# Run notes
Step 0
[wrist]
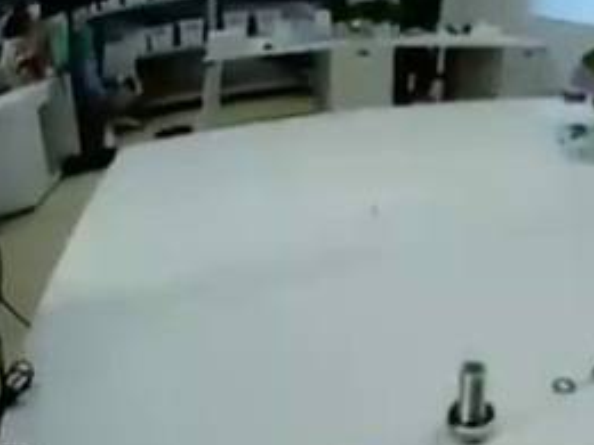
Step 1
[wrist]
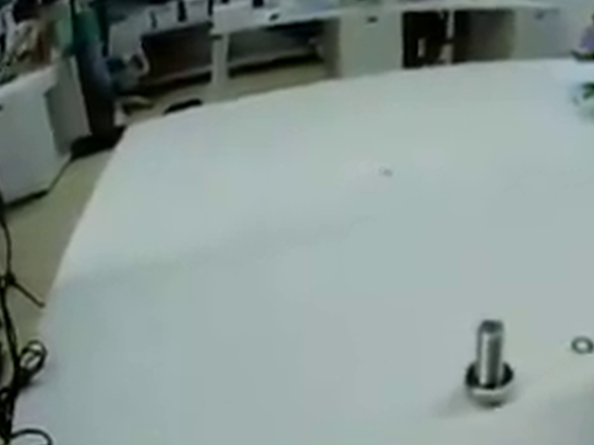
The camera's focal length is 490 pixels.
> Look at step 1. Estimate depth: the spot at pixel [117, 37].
The depth is 4352 millimetres.
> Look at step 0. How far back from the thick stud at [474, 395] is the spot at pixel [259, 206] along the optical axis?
444 millimetres behind.
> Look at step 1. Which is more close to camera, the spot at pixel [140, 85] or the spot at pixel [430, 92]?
The spot at pixel [430, 92] is nearer.
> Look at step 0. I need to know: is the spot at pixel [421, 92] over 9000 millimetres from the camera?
No
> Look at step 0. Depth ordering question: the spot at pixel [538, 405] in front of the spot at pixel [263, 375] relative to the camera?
Yes
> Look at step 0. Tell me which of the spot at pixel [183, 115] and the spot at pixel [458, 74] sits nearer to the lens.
The spot at pixel [458, 74] is nearer the lens.
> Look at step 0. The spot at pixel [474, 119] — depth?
The depth is 1081 millimetres.
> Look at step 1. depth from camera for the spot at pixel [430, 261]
Approximately 474 millimetres.
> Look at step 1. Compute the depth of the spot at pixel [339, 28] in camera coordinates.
Somewhere near 2796 millimetres.
